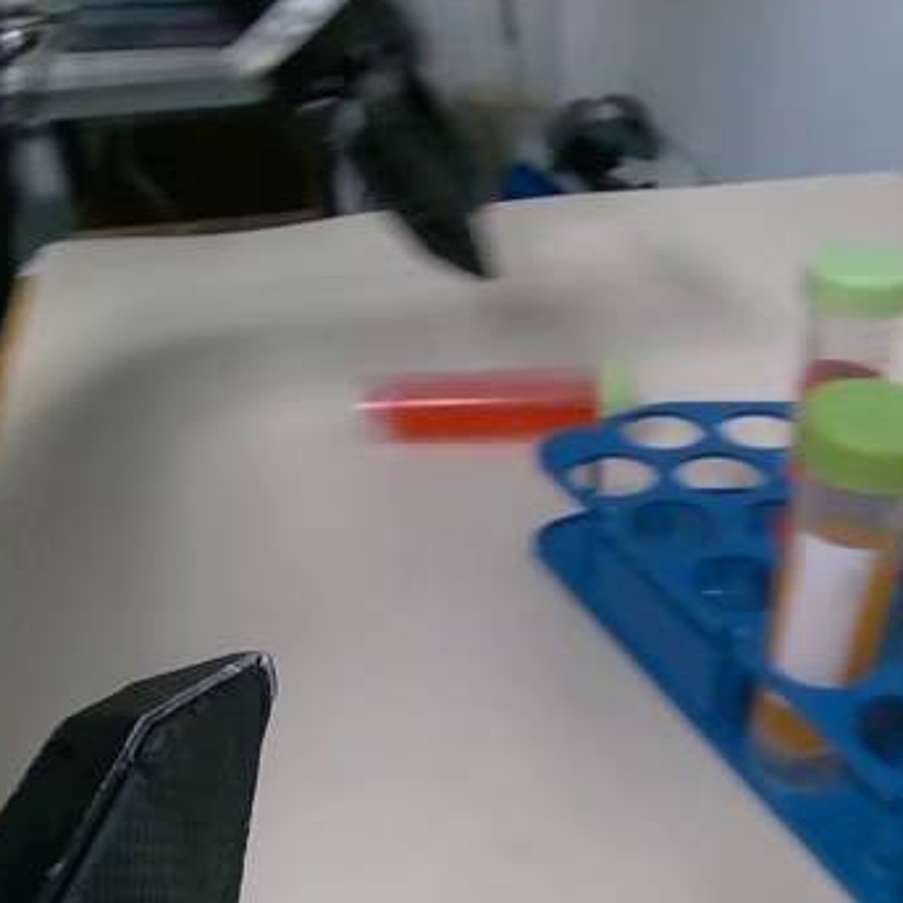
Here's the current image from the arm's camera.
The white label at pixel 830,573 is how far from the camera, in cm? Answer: 25 cm
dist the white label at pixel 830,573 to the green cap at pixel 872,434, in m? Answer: 0.04 m
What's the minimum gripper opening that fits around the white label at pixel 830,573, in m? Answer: 0.02 m
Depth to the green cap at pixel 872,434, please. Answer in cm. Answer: 23 cm
